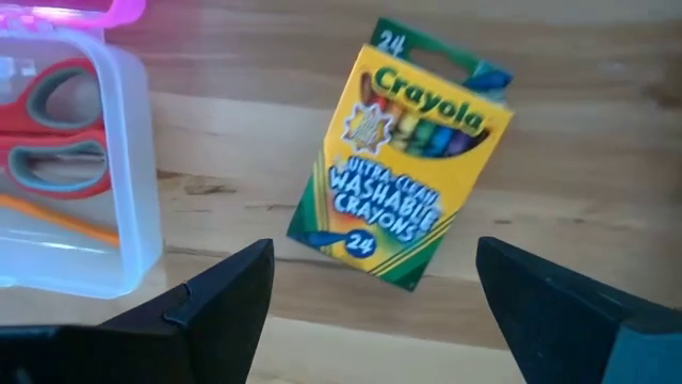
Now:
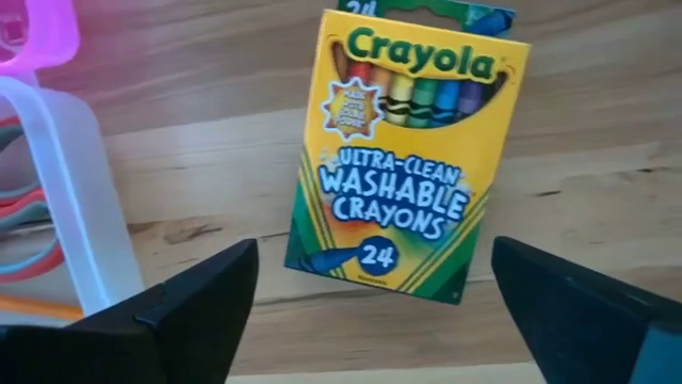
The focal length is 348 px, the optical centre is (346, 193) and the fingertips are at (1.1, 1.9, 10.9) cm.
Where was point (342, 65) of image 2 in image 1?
[367, 92]
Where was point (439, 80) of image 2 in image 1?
[437, 124]
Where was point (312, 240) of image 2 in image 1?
[312, 221]
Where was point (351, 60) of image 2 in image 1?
[373, 91]
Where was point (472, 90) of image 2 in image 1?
[461, 138]
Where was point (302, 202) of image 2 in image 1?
[311, 190]
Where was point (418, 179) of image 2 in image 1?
[404, 194]
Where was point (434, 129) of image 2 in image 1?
[425, 160]
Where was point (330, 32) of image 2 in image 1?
[364, 64]
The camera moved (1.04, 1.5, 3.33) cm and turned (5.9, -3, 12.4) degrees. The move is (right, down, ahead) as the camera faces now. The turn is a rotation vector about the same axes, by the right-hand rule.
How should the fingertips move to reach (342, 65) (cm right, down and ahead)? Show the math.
Match in image 1: (367, 92)
Lens distortion: small
Without the rotation = (367, 92) rotated by (-5.9, 3, -12.4) degrees = (367, 125)
Shift in y = 125 - 65 = 60 px
Pixels from centre = 125 - 193 = -68 px
Depth = (focal length * move down - pixels from centre * move ahead) / shift = (348 * 1.5 - (-68) * 3.33) / 60 = (522 - (-226.44)) / 60 = 748.44 / 60 = 12.5 cm
Right of the camera = (x - centre x) * depth / focal length = (342 - 346) * 12.5 / 348 = -0.1 cm
Down from the camera = (y - centre y) * depth / focal length = (65 - 193) * 12.5 / 348 = -4.6 cm
Offset = (right, down, depth) - fingertips = (-0.1, -4.6, 12.5) - (1.1, 1.9, 10.9) = (-1.2, -6.5, 1.6) cm
Between the fingers? no
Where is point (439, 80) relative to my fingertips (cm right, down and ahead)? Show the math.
Match in image 1: (437, 124)
Lens distortion: small
Without the rotation = (437, 124) rotated by (-5.9, 3, -12.4) degrees = (442, 140)
Shift in y = 140 - 80 = 60 px
Pixels from centre = 140 - 193 = -53 px
Depth = (focal length * move down - pixels from centre * move ahead) / shift = (348 * 1.5 - (-53) * 3.33) / 60 = (522 - (-176.49)) / 60 = 698.49 / 60 = 11.6 cm
Right of the camera = (x - centre x) * depth / focal length = (439 - 346) * 11.6 / 348 = 3.1 cm
Down from the camera = (y - centre y) * depth / focal length = (80 - 193) * 11.6 / 348 = -3.8 cm
Offset = (right, down, depth) - fingertips = (3.1, -3.8, 11.6) - (1.1, 1.9, 10.9) = (2.0, -5.7, 0.7) cm
Between the fingers? no
